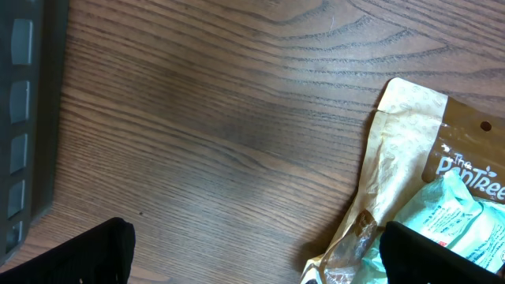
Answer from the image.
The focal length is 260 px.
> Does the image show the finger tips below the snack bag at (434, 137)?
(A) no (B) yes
(B) yes
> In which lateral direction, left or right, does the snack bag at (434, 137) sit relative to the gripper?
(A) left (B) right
(B) right
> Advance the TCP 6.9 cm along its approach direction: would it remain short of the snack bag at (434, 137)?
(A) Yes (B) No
(A) Yes
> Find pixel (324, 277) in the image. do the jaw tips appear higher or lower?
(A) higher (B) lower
(A) higher
